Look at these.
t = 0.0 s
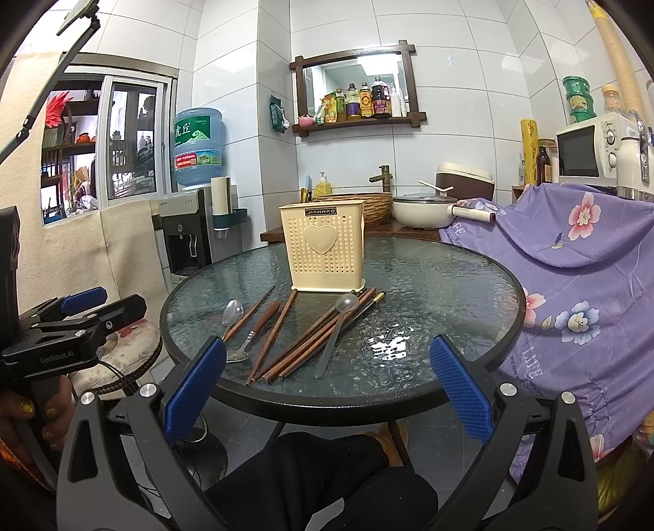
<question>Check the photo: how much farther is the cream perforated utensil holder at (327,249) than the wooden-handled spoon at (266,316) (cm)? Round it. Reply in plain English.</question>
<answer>The cream perforated utensil holder at (327,249) is farther by 7 centimetres.</answer>
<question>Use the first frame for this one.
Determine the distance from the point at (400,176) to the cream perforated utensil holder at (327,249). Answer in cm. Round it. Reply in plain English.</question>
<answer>Straight line: 108 centimetres.</answer>
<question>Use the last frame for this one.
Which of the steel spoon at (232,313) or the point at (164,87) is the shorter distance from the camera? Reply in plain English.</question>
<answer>Going with the steel spoon at (232,313).</answer>
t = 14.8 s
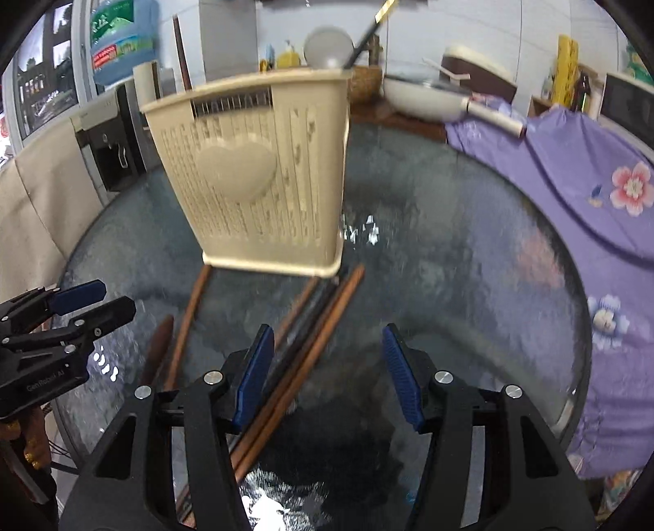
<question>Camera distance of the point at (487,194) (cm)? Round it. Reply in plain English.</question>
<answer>I'd say 33 centimetres.</answer>
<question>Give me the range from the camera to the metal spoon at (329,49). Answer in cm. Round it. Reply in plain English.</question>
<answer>I'd estimate 80 centimetres.</answer>
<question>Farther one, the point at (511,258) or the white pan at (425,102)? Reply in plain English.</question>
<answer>The white pan at (425,102), by depth.</answer>
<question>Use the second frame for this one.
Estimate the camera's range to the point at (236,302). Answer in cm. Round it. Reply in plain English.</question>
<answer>The camera is 20 centimetres from the point at (236,302).</answer>
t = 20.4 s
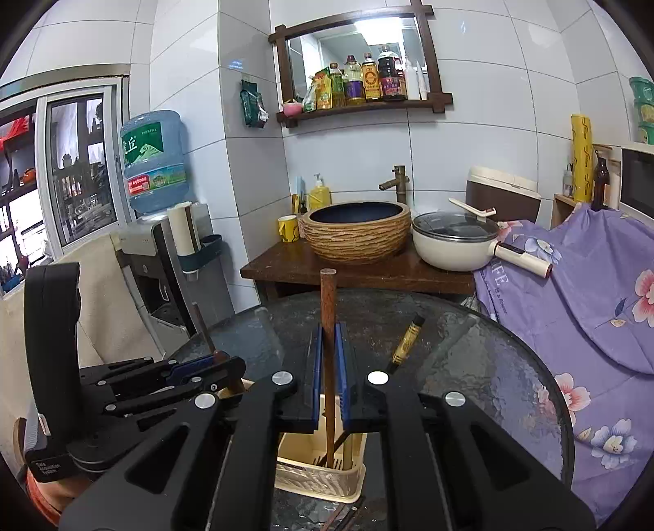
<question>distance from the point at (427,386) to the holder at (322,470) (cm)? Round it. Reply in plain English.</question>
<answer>Roughly 28 centimetres in a straight line.</answer>
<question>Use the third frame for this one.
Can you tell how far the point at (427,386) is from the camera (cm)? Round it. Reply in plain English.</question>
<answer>35 centimetres.</answer>
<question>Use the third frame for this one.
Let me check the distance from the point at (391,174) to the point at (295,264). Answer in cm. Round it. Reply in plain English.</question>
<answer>Somewhere around 57 centimetres.</answer>
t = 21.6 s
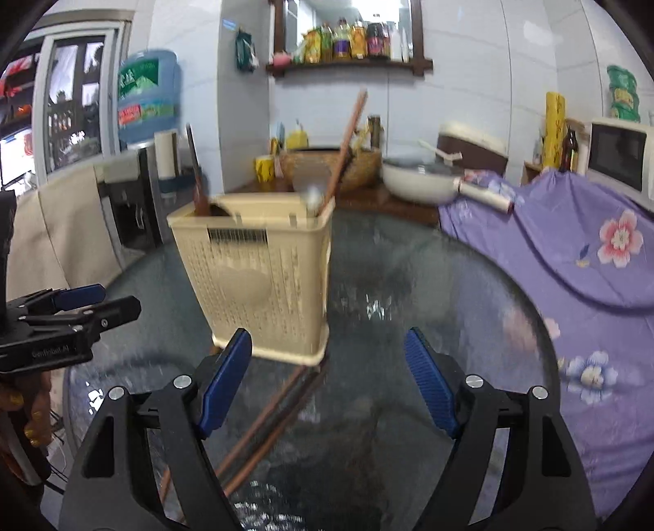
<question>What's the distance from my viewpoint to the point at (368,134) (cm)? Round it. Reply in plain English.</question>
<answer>101 centimetres or so.</answer>
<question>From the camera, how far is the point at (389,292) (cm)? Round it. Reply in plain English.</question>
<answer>Maybe 37 centimetres.</answer>
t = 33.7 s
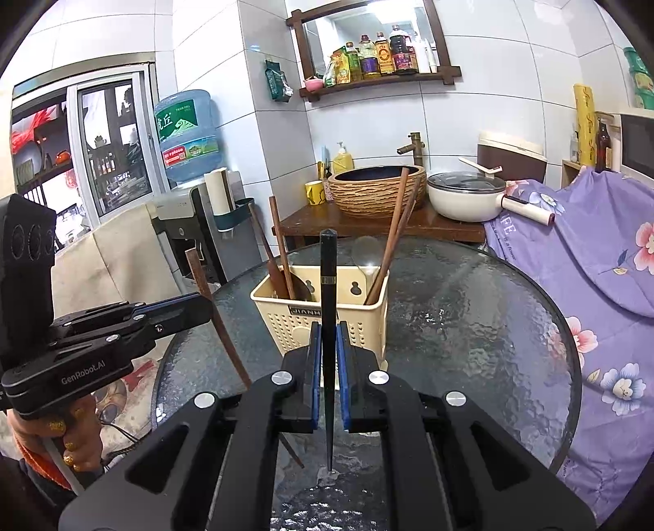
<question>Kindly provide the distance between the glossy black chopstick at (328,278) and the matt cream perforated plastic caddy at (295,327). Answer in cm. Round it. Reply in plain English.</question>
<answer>I'd say 18 centimetres.</answer>
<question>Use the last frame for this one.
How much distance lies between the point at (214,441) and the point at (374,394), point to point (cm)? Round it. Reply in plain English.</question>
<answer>I'd say 5 centimetres.</answer>
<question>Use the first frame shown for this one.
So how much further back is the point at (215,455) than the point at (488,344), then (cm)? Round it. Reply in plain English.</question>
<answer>I'd say 43 centimetres.</answer>
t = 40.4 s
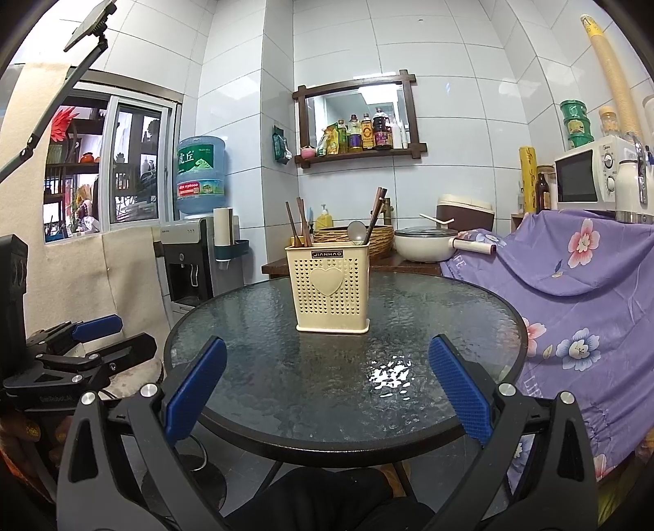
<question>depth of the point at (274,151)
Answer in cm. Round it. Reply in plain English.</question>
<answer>That's 124 centimetres.</answer>
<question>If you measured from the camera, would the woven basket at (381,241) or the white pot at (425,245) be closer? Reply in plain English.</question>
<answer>The white pot is in front.</answer>
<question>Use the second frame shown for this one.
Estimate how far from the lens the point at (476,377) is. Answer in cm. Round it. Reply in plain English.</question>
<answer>The camera is 15 centimetres from the point at (476,377).</answer>
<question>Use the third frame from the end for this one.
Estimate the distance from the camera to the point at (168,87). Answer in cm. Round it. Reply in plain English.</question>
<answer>It's roughly 65 centimetres from the lens.</answer>
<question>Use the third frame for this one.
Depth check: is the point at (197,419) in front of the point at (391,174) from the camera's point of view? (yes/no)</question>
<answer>Yes</answer>
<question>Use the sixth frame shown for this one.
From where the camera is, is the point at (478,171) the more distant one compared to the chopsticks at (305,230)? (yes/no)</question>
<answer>Yes</answer>
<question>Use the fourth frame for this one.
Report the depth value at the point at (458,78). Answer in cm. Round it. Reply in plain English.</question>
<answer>78 centimetres.</answer>
